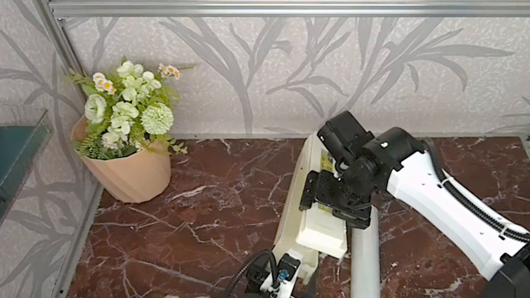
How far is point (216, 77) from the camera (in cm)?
113.0
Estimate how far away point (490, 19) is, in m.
1.02
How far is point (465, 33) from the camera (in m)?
1.04
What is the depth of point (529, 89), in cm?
116.6
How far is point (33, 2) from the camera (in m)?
0.93
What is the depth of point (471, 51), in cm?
107.8
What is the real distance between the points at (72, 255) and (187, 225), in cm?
28.0
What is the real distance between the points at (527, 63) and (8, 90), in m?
1.16
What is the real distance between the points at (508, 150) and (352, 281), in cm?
60.9
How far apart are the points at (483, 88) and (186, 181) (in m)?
0.80
